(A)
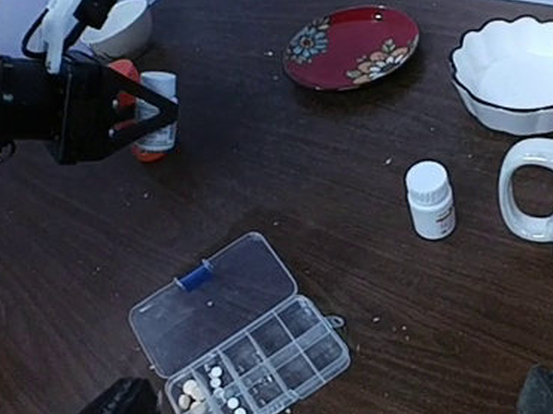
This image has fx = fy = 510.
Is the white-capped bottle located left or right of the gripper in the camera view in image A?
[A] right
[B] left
[A] right
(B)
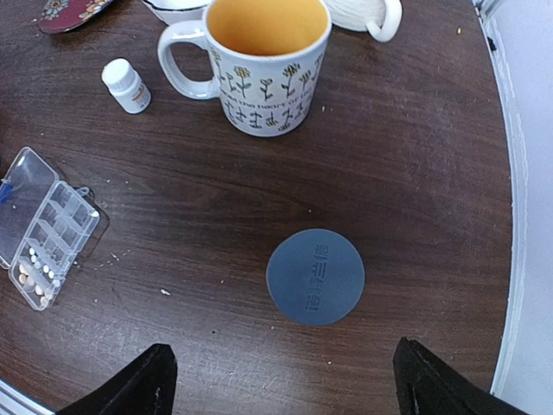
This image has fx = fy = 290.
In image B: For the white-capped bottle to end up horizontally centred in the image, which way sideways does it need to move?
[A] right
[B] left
[A] right
